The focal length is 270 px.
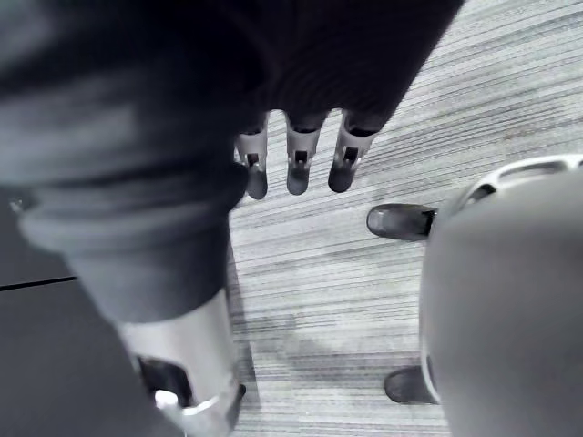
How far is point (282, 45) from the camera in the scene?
6.0 cm

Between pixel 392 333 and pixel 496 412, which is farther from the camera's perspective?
pixel 392 333

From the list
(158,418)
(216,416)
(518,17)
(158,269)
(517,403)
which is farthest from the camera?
(518,17)

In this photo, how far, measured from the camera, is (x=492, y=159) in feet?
1.61

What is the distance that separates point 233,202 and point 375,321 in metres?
0.57

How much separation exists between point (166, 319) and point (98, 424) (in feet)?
1.26

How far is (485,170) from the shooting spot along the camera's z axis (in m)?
0.49

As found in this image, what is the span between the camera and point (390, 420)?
0.56m

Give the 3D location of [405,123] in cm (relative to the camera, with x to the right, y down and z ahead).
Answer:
(24.0, -20.7, 54.2)

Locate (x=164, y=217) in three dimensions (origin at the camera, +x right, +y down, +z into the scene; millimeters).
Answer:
(-24, -2, 55)

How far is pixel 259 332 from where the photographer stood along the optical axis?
663 millimetres

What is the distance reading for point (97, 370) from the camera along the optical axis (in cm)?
33.5

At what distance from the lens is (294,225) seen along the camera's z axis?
631 mm

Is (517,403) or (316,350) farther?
(316,350)

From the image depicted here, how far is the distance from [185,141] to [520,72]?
0.66 meters

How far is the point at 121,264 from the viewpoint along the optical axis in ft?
0.19

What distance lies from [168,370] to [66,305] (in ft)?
1.11

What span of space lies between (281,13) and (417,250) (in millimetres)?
557

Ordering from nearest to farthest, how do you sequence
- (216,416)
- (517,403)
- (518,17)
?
(216,416)
(517,403)
(518,17)

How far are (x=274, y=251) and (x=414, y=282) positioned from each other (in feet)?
1.00

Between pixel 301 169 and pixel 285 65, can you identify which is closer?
pixel 285 65

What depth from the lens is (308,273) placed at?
0.62 meters

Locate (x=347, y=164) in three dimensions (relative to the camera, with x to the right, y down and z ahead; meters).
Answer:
(0.036, -0.036, 0.154)
